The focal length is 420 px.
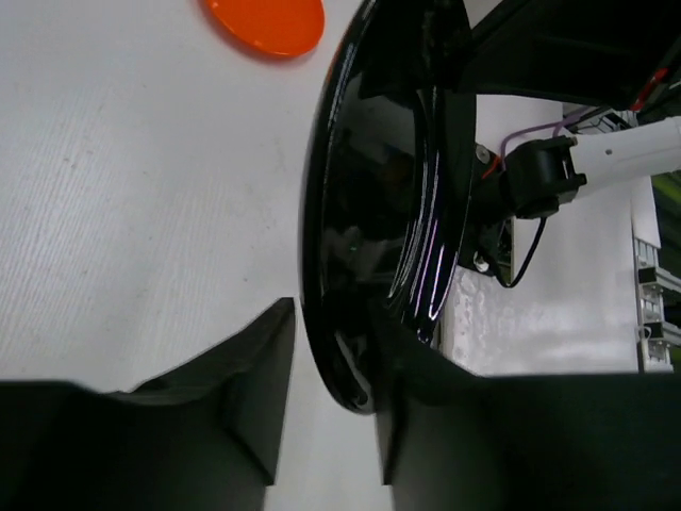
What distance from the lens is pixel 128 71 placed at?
0.378 meters

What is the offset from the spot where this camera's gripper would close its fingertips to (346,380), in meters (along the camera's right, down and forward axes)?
(0.007, 0.021, -0.018)

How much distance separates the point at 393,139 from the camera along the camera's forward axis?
162 mm

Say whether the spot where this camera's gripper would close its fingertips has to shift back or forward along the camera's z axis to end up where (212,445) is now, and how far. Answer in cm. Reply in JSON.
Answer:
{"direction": "back", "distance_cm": 8.8}

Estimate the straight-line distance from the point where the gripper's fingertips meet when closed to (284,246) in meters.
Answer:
0.282

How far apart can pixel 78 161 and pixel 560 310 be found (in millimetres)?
659

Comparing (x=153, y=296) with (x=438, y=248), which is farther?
(x=153, y=296)

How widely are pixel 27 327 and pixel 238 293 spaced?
0.161 metres

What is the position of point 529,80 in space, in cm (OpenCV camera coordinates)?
(8.3, -8.1, 18.4)

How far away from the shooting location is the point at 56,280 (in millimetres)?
316

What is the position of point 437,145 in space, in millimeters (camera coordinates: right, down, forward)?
(43, -52, 188)

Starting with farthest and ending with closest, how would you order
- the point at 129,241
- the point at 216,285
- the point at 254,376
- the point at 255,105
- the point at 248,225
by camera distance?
the point at 255,105 → the point at 248,225 → the point at 216,285 → the point at 129,241 → the point at 254,376

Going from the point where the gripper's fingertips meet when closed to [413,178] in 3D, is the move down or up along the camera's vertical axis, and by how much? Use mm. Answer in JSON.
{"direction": "up", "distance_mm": 52}

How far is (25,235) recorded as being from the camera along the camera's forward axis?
0.311 m

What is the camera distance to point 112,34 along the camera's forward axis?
377mm

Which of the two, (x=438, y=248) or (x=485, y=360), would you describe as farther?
(x=485, y=360)

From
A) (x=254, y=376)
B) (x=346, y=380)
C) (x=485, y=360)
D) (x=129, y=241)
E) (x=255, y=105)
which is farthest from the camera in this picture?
(x=485, y=360)

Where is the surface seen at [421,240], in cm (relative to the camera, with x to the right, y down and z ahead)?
(3.6, -1.0, 19.1)

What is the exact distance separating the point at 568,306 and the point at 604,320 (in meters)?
0.109

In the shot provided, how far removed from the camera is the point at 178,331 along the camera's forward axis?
354 mm

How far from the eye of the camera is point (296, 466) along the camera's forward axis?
38.3 centimetres

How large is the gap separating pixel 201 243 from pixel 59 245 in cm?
10.9

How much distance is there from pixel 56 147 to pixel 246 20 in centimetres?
23.8

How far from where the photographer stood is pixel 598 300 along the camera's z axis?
716 millimetres

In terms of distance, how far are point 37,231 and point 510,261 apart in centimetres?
56.3

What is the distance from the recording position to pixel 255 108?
44.1 centimetres
